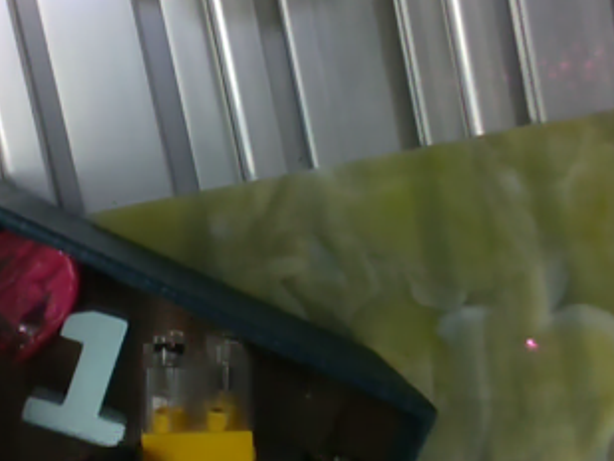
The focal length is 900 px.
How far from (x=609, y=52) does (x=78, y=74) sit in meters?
0.180

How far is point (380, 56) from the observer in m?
0.307

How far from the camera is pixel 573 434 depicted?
12.89 inches

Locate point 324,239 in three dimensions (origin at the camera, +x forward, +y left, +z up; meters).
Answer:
(0.307, -0.006, -0.003)

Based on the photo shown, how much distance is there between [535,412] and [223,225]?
0.127m

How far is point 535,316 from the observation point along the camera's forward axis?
32.1cm

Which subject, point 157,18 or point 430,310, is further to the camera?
point 430,310

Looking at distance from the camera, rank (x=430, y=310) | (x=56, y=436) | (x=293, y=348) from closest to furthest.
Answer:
1. (x=293, y=348)
2. (x=56, y=436)
3. (x=430, y=310)

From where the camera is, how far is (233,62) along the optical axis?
0.980 feet

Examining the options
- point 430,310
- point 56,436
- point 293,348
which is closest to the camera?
point 293,348

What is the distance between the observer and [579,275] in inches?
12.70

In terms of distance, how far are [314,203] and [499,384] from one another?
90mm

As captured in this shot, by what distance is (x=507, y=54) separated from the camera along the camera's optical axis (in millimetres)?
314

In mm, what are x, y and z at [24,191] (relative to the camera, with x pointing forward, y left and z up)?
(288, 93, 13)

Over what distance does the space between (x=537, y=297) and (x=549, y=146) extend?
5.2cm

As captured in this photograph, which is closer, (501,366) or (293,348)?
(293,348)

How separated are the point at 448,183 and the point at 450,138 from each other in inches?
0.62

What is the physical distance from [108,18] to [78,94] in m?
0.027

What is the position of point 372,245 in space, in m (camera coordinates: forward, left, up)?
(0.310, -0.022, -0.005)

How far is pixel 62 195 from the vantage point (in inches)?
11.53

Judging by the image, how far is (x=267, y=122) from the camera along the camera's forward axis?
0.991 feet

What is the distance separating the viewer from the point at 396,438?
0.250 m
